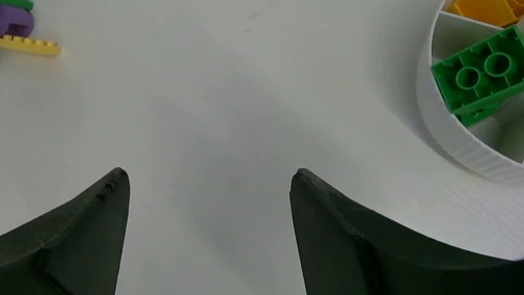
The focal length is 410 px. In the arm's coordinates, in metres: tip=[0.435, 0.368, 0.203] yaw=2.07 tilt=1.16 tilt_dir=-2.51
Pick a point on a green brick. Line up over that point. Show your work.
Green brick: pixel (485, 77)
Spot straight below the gripper: (286, 213)
Error right in the image ≈ 0.129 m
Error up in the image ≈ 0.063 m
Image right, in the arm's axes = (cos(yaw), sin(yaw)) = (cos(2.07), sin(2.07)) = (-0.479, 0.878)
Image up, in the arm's axes = (-sin(yaw), cos(yaw)) = (-0.878, -0.479)
Move = error right · image right + error up · image up = 0.129 · (-0.479, 0.878) + 0.063 · (-0.878, -0.479) = (-0.117, 0.083) m
Target = tip + move = (0.435, 0.368) + (-0.117, 0.083) = (0.318, 0.451) m
Distance to move = √((-0.117)² + 0.083²) = 0.143 m
Lined up before moving (within 0.02 m)? 0.143 ≥ 0.02, so no
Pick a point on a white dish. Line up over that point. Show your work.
White dish: pixel (456, 136)
Spot straight below the gripper: (286, 213)
Error right in the image ≈ 0.118 m
Error up in the image ≈ 0.038 m
Image right, in the arm's axes = (cos(yaw), sin(yaw)) = (cos(2.07), sin(2.07)) = (-0.479, 0.878)
Image up, in the arm's axes = (-sin(yaw), cos(yaw)) = (-0.878, -0.479)
Move = error right · image right + error up · image up = 0.118 · (-0.479, 0.878) + 0.038 · (-0.878, -0.479) = (-0.090, 0.085) m
Target = tip + move = (0.435, 0.368) + (-0.090, 0.085) = (0.345, 0.453) m
Distance to move = √((-0.090)² + 0.085²) = 0.124 m
Lined up before moving (within 0.02 m)? 0.124 ≥ 0.02, so no
